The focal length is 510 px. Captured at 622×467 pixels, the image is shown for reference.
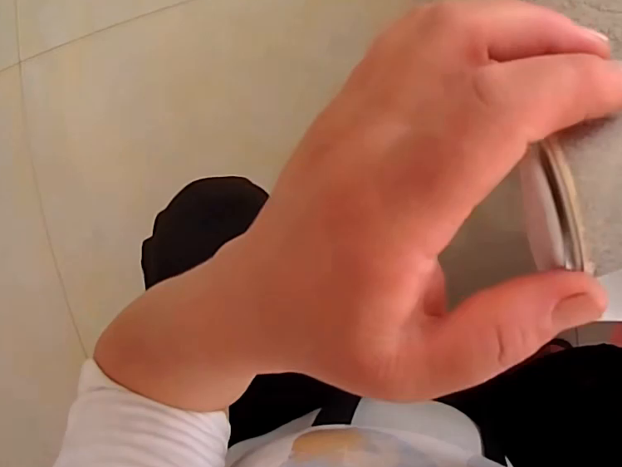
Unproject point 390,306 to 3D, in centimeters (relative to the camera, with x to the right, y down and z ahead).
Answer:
(1.9, 1.8, 12.1)

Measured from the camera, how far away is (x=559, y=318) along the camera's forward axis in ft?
0.373

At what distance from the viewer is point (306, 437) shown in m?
0.320

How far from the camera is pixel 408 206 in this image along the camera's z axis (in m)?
0.111

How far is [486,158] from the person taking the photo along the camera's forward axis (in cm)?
10.1

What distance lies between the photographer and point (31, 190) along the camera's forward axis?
2.539 feet

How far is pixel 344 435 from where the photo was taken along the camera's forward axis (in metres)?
0.326

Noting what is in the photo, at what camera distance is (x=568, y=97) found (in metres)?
0.098

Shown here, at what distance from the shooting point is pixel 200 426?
10.92 inches

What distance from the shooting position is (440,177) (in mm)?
105
